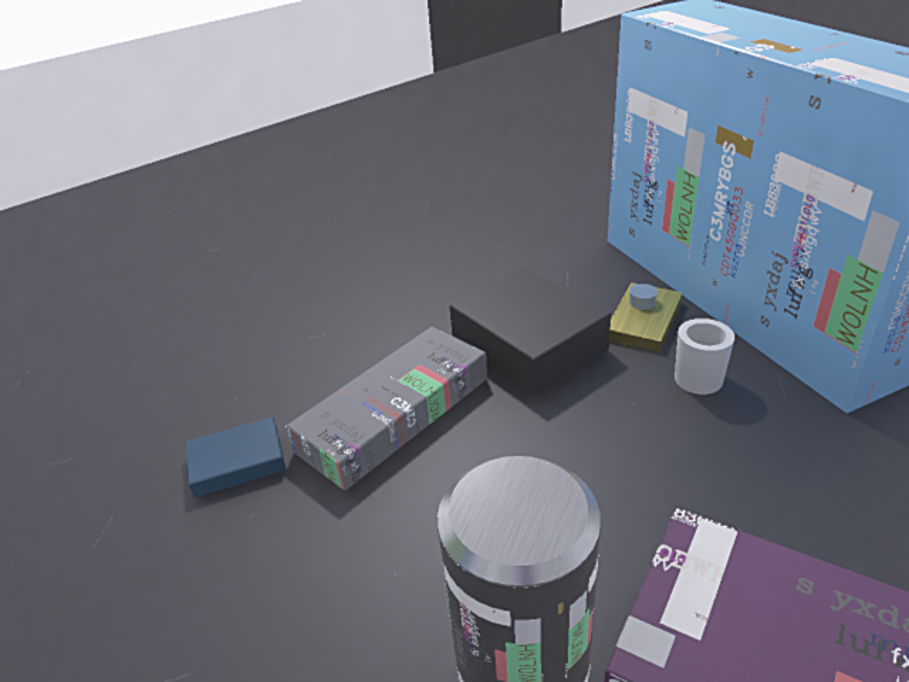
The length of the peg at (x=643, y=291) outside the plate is 0.010 meters.
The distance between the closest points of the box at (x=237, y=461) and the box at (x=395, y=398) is 0.006 meters.
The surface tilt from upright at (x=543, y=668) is 0 deg.
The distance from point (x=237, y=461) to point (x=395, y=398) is 0.101 meters.
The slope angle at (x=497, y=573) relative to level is 45 deg.
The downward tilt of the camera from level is 37 deg.
